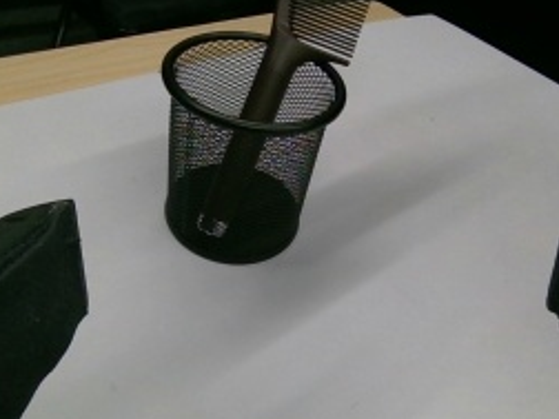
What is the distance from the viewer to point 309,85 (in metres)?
0.263

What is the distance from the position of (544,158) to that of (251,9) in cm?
89.6

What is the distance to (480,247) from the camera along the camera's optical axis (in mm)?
325

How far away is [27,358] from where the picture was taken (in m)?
0.072

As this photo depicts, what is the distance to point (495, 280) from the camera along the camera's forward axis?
305 mm

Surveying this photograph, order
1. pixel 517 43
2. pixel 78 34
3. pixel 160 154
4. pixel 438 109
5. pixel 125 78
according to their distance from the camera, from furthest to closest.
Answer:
1. pixel 78 34
2. pixel 517 43
3. pixel 438 109
4. pixel 125 78
5. pixel 160 154

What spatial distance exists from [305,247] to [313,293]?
34mm

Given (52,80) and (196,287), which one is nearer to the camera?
(196,287)

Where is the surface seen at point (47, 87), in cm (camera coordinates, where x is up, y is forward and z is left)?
(10.0, 39.8, 19.0)

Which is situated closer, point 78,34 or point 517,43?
point 517,43

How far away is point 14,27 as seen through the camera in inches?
63.35

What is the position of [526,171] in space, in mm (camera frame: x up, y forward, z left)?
(32, 401, -208)

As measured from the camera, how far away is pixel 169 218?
285mm

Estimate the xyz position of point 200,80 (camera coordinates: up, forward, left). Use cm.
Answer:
(7.3, 27.4, 4.4)

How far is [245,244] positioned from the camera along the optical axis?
10.69 inches

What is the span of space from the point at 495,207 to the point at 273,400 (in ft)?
0.763

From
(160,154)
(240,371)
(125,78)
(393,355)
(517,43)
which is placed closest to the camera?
(240,371)

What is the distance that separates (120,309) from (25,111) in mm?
184

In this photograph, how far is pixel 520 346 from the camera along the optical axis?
0.271 m

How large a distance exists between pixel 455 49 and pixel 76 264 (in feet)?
1.836

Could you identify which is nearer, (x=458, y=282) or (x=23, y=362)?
(x=23, y=362)

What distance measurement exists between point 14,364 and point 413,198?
12.31 inches

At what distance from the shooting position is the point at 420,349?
0.849 ft
